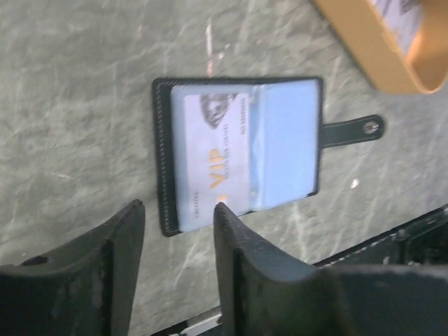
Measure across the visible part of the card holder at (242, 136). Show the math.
True size ~ 9.9 cm
Edge pixels: (267, 78), (273, 206)
Size in pixels = sqrt((273 - 267)**2 + (206 - 78)**2) = 128 px
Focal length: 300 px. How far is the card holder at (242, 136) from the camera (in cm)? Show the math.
Distance = focal length * true size / size in pixels = 300 * 9.9 / 128 = 23.2 cm
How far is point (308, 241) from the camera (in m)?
0.29
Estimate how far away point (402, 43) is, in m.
0.29
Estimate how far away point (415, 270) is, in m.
0.03
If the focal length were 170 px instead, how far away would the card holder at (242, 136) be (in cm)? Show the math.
Distance = focal length * true size / size in pixels = 170 * 9.9 / 128 = 13.1 cm
